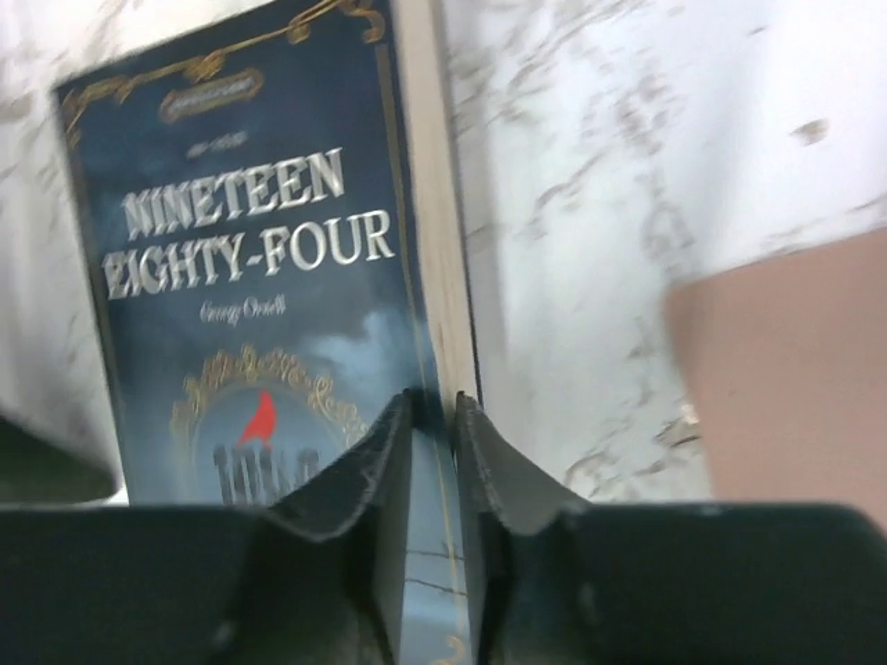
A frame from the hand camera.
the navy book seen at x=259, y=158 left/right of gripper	Left
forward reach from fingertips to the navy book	6.7 cm
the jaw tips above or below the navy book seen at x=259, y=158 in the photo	Below
